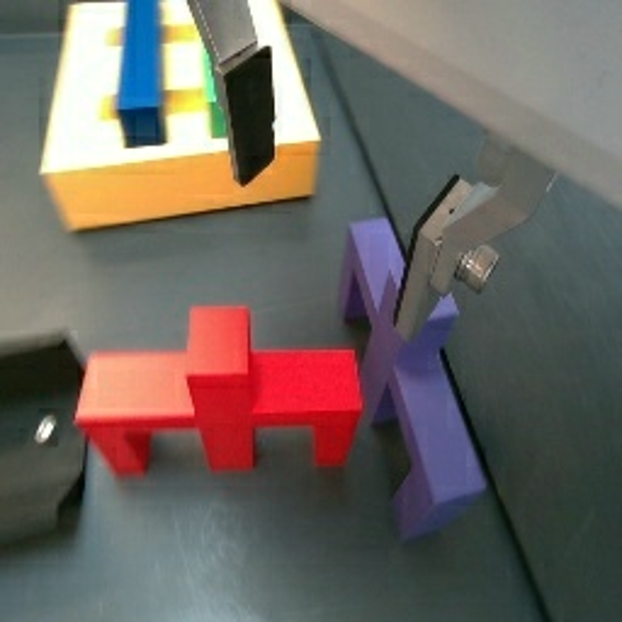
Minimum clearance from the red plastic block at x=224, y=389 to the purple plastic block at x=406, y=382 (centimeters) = 2
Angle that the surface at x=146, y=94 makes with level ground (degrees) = 0
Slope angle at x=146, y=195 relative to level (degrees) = 89
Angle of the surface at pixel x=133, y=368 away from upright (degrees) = 89
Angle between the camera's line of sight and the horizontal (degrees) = 53
